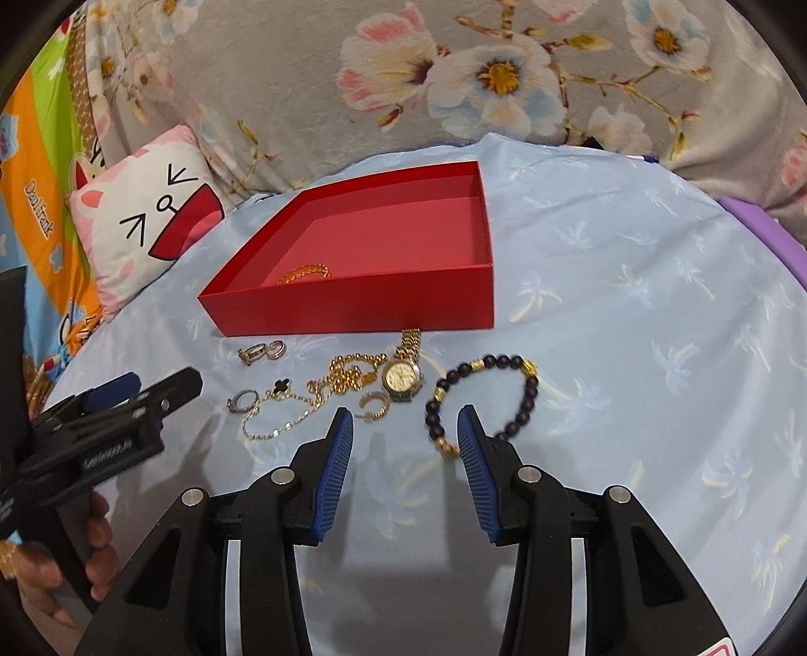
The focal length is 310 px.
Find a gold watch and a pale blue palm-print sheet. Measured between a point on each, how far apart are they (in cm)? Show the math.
Gold watch: at (402, 379), depth ~ 17.6 cm
Pale blue palm-print sheet: at (662, 326), depth ~ 16.7 cm
Difference in the image plane ~ 18.8 cm
Depth difference = 17.6 - 16.7 = 0.9 cm
Straight-line distance = sqrt(difference in the image plane**2 + depth difference**2) = sqrt(18.8**2 + 0.9**2) = 18.8 cm
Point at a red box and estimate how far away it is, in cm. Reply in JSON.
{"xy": [402, 242], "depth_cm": 30.9}
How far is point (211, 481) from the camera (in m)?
0.15
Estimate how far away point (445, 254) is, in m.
0.28
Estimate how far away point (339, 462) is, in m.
0.10
